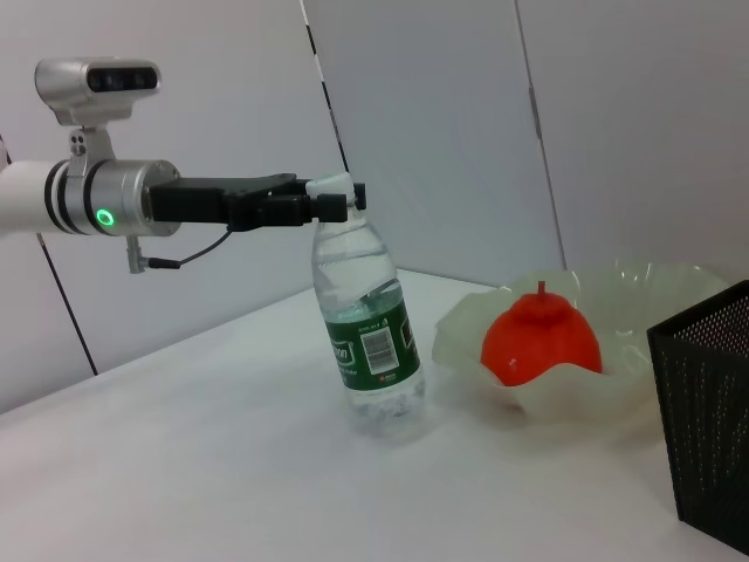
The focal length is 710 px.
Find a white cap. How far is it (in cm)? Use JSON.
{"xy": [339, 184], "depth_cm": 49.7}
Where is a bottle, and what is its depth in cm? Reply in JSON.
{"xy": [357, 286], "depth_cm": 50.4}
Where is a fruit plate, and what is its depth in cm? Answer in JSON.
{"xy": [623, 297], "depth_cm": 59.5}
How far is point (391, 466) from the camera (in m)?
0.504
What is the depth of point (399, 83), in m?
0.818
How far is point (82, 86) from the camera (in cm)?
47.0
